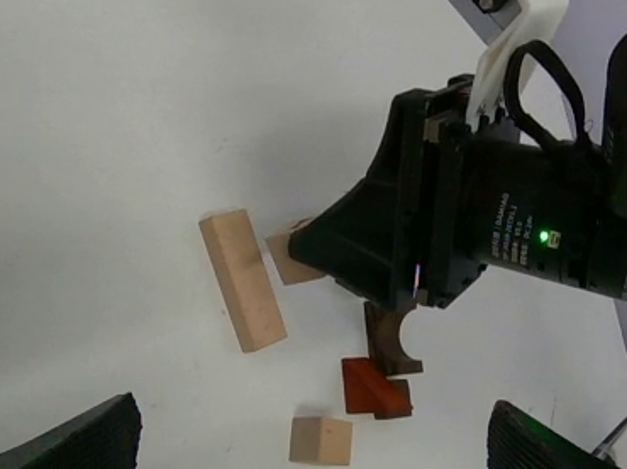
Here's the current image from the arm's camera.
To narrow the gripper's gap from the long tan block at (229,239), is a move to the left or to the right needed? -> Left
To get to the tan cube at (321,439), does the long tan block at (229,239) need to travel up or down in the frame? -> Down
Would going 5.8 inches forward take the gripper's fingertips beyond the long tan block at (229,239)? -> No
